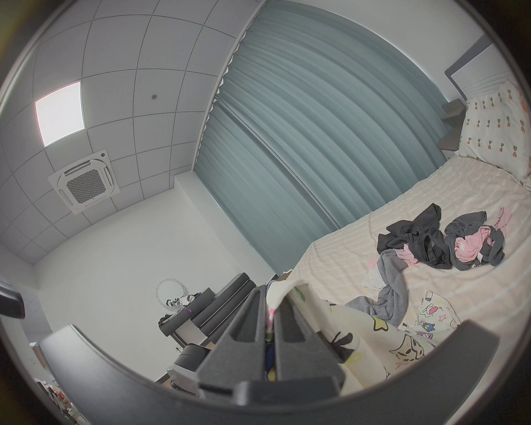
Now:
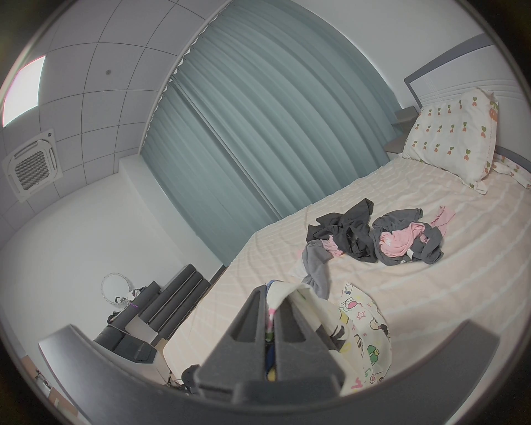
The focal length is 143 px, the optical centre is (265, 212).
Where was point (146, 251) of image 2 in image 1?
[201, 259]
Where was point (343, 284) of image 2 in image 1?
[423, 291]
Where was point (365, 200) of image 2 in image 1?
[433, 205]
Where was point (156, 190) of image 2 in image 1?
[210, 203]
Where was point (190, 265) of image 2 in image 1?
[244, 273]
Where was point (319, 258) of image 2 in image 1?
[396, 267]
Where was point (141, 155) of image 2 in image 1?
[194, 172]
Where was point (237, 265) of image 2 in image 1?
[298, 275]
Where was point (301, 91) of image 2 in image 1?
[348, 95]
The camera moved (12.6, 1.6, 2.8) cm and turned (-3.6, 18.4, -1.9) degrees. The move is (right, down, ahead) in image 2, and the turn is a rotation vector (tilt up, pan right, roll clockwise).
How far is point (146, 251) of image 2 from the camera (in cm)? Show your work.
In image 1: (201, 259)
Lens distortion: too large to triangulate
Depth ~ 199.9 cm
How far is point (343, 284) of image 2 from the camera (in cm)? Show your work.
In image 1: (423, 291)
Lens distortion: too large to triangulate
Depth ~ 39.1 cm
